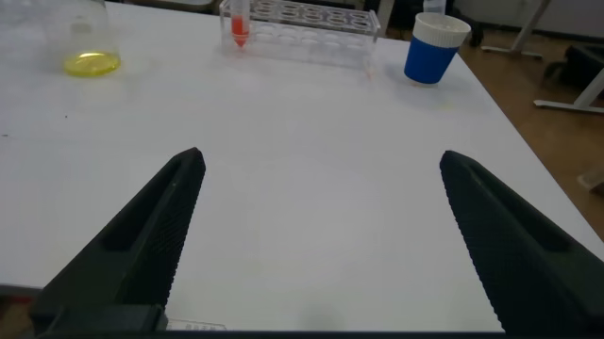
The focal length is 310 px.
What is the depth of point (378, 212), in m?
0.291
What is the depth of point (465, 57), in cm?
255.1
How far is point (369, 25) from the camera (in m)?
0.485
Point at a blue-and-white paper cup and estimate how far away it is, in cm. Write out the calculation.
Position in the image: (441, 31)
Endpoints: (411, 43), (454, 54)
Span in the image = √((454 − 411)² + (54 − 43)²) = 44 px
Real span ≈ 6.3 cm
Depth = focal length × real span ÷ span in the image = 310 × 6.3 ÷ 44 = 44.4 cm
